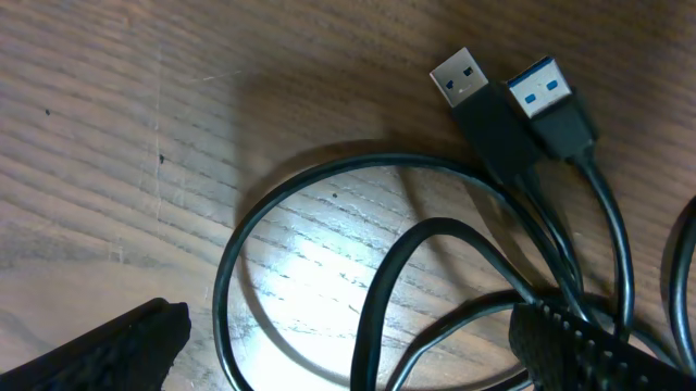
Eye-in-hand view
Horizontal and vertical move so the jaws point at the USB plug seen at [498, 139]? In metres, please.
right by 0.044 m and up by 0.042 m
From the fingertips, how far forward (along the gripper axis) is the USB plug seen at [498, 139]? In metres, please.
0.029 m
